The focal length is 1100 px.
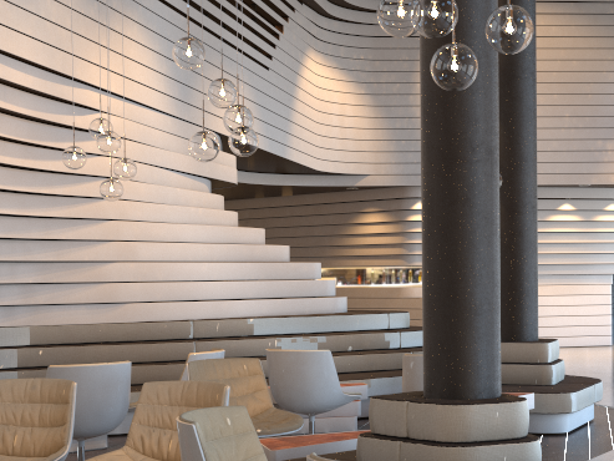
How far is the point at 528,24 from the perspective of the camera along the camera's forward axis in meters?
3.79

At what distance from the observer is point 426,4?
3.82m

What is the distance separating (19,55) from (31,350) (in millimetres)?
2538

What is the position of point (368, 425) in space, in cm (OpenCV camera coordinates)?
(53, 169, 941)

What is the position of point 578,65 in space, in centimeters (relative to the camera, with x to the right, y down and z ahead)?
(432, -262, 1739)

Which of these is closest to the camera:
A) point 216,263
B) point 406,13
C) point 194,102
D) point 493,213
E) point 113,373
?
point 406,13

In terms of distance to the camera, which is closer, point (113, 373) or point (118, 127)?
point (113, 373)

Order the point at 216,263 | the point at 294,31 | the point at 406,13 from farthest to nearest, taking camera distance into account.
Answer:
the point at 294,31, the point at 216,263, the point at 406,13

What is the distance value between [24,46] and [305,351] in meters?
2.99

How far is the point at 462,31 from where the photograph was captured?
16.8 ft

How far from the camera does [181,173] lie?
11.1m

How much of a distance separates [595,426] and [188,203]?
4497 mm

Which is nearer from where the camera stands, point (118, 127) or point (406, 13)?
point (406, 13)

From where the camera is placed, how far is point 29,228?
29.9 feet

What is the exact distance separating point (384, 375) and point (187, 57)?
4950 mm

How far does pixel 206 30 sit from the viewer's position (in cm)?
1222

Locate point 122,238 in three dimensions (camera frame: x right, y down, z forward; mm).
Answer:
(-1599, 80, 9761)

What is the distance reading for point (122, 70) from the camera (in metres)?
9.87

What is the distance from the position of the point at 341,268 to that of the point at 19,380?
1363 cm

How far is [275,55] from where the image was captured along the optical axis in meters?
14.6

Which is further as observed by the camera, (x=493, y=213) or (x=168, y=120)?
(x=168, y=120)

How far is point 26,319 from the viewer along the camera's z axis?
9.35m

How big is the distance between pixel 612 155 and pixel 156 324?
32.6 ft
